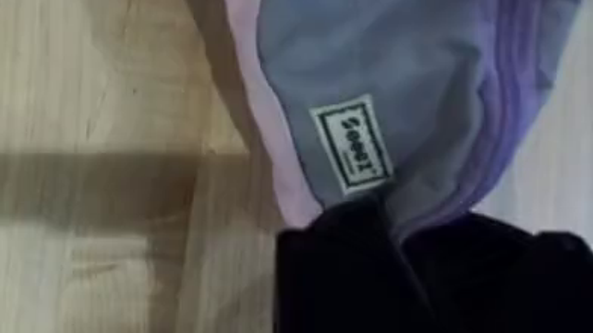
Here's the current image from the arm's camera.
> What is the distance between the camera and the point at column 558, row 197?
11.4 in
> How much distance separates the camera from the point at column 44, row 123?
8.7 in
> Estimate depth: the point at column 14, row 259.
8.4 in
